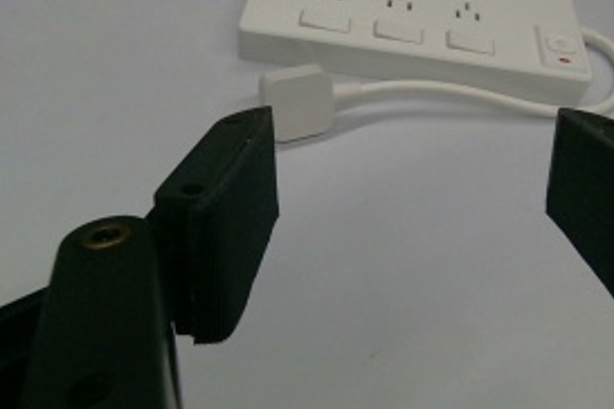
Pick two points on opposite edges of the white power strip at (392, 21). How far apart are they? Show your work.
Real size: about 20.7 cm
Edge pixels: (249, 0), (582, 50)
Size in pixels = sqrt((582 - 249)^2 + (50 - 0)^2) = 337 px
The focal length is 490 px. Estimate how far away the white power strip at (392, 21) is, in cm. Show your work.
Depth = focal length * real size / size in pixels = 490 * 20.7 / 337 = 30.1 cm
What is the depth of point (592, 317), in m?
0.230
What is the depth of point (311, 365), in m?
0.203
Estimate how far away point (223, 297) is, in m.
0.076
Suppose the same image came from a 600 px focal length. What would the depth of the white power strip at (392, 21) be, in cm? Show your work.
Depth = focal length * real size / size in pixels = 600 * 20.7 / 337 = 36.9 cm
